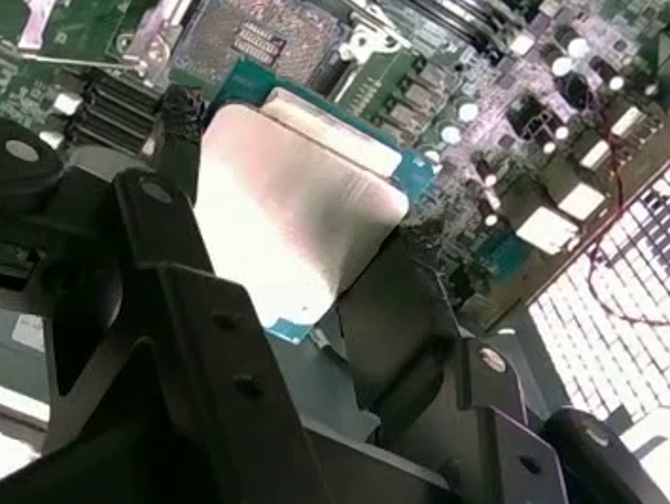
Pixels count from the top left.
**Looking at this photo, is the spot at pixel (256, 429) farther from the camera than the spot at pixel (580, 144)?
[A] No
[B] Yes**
[A] No

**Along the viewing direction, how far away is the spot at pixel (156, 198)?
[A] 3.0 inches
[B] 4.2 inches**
[B] 4.2 inches

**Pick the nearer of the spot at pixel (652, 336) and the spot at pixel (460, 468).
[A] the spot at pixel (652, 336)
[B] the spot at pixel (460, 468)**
[B] the spot at pixel (460, 468)

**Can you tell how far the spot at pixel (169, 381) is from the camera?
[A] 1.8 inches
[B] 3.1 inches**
[B] 3.1 inches

